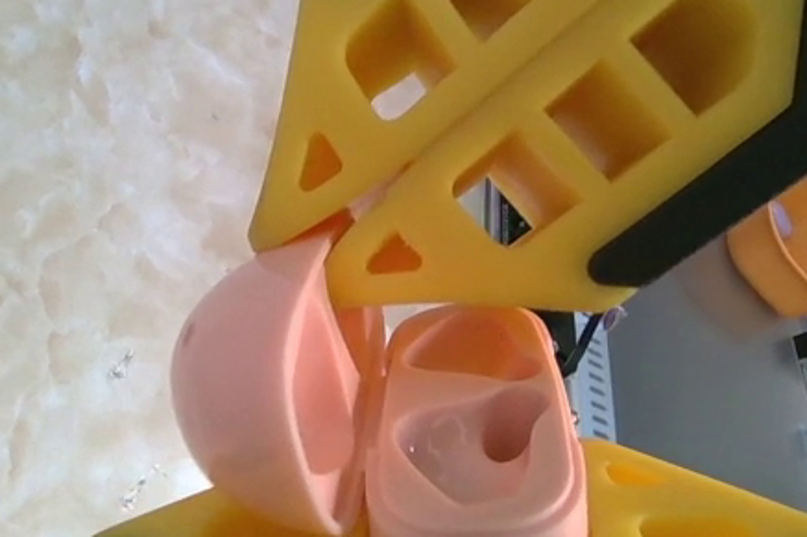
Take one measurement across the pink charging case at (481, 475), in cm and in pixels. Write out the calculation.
True size ≈ 2.0 cm
Endpoints: (366, 475), (586, 475)
Size in the image = 586 - 366 = 220 px
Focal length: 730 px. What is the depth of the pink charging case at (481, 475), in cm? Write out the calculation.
Depth = focal length * true size / size in the image = 730 * 2.0 / 220 = 6.6 cm
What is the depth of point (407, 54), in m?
0.090
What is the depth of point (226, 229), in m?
0.376
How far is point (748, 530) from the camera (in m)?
0.067
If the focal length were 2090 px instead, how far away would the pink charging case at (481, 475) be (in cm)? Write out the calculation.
Depth = focal length * true size / size in the image = 2090 * 2.0 / 220 = 19.0 cm
